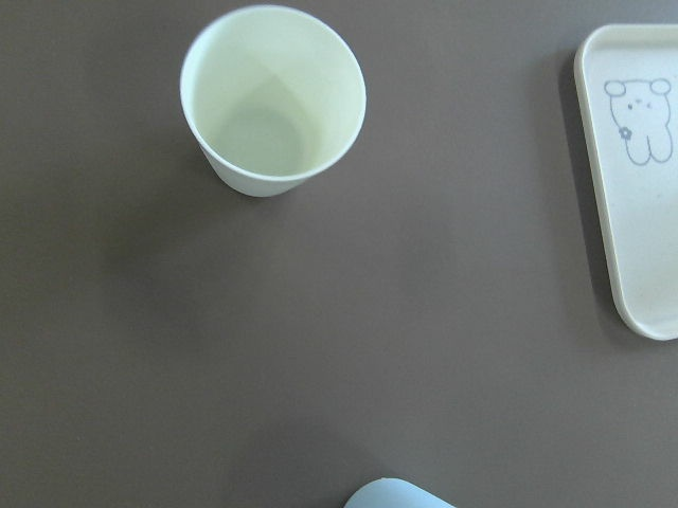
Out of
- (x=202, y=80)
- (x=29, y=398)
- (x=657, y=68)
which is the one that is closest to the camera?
(x=202, y=80)

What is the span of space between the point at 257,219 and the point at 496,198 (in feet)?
0.50

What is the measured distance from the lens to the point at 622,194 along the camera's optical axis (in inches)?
13.36

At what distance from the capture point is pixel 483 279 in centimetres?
31.0

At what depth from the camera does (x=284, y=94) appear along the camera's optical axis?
27.1 cm

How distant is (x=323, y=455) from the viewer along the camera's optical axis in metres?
0.28

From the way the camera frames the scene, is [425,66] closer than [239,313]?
No

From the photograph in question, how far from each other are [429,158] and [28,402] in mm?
258

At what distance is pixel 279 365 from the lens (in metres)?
0.27

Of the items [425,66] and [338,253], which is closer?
[338,253]

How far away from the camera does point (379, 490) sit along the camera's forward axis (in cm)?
27.0

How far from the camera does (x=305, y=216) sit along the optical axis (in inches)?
11.24

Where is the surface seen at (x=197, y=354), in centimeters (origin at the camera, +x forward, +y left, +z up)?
(26.4, 7.6, -5.2)

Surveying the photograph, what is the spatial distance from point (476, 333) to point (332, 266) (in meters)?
0.10

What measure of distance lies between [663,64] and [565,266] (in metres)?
0.18

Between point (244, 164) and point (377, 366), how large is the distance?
5.48 inches

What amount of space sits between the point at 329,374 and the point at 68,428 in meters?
0.14

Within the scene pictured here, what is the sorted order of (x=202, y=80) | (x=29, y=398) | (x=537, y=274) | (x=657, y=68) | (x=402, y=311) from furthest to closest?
(x=657, y=68)
(x=537, y=274)
(x=402, y=311)
(x=29, y=398)
(x=202, y=80)

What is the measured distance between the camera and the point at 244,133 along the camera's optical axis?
0.28 m

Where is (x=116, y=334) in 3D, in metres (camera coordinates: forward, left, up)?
(0.255, 0.116, -0.040)

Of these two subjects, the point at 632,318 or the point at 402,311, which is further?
the point at 632,318

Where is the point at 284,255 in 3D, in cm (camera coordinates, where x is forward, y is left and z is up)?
(28.0, 3.1, 0.1)

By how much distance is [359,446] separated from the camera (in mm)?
281
